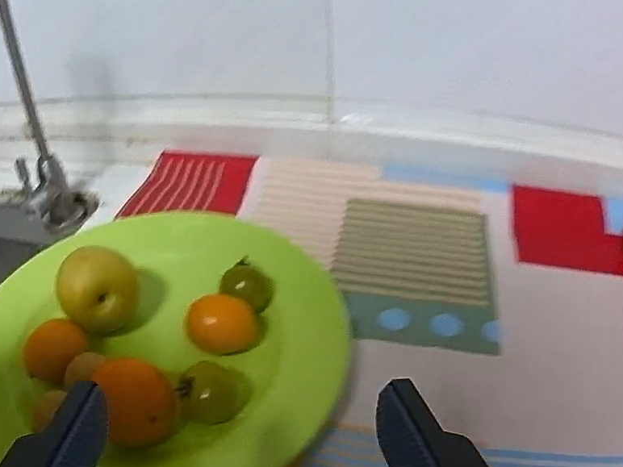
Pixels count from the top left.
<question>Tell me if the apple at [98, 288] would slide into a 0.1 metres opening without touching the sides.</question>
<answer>Yes.</answer>
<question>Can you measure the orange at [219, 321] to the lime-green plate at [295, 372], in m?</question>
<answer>~0.046 metres.</answer>
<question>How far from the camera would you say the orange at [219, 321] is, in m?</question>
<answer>~0.248 metres.</answer>
